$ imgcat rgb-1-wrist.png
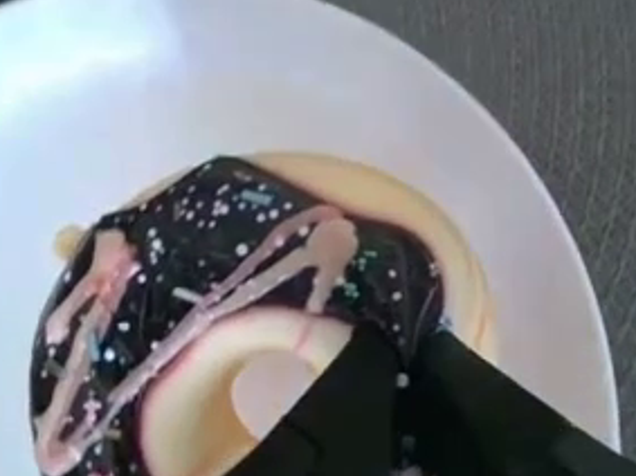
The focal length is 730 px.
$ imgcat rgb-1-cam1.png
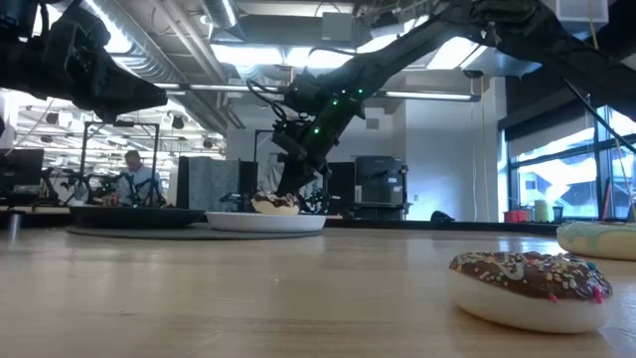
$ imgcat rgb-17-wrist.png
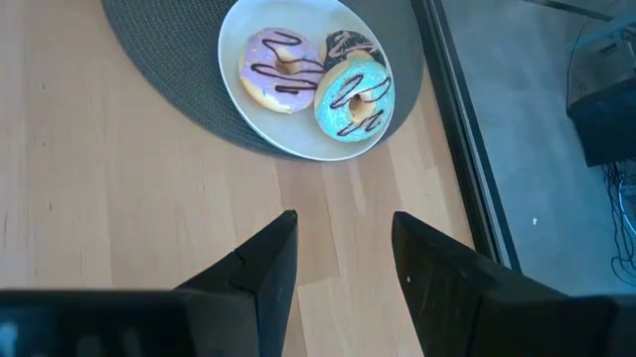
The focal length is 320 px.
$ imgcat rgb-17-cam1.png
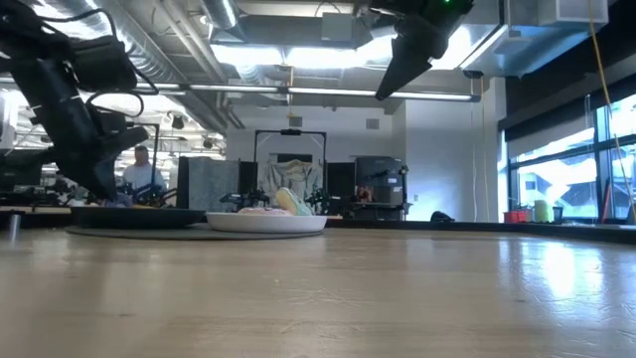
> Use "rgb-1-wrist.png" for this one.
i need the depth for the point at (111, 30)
about 0.17 meters
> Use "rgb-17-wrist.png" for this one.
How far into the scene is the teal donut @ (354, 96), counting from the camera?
about 0.31 meters
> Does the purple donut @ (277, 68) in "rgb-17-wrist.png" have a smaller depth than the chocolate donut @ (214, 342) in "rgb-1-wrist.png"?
no
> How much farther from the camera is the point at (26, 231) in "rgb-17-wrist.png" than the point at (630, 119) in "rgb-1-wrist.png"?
0.05 meters
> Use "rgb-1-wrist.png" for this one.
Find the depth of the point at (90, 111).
about 0.18 meters
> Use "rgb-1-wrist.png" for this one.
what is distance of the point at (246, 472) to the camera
about 0.07 meters
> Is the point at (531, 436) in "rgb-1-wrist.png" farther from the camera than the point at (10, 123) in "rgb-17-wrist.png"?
no
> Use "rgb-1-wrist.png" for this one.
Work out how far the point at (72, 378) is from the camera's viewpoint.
about 0.11 meters
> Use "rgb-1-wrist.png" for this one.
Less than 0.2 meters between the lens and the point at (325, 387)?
yes
